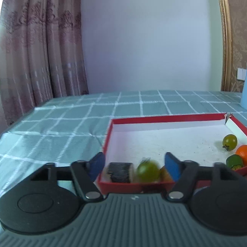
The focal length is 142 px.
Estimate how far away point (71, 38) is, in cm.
99.9
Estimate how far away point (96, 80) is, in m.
1.24
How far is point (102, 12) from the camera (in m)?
0.94
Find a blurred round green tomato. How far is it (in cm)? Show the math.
Pixel: (148, 170)
Endpoints: (135, 171), (161, 170)
Size in pixels = sqrt((161 - 135)**2 + (171 - 170)**2) = 26 px
True size ~ 3.7 cm
Depth = focal length * true size / size in pixels = 142 * 3.7 / 26 = 20.2 cm
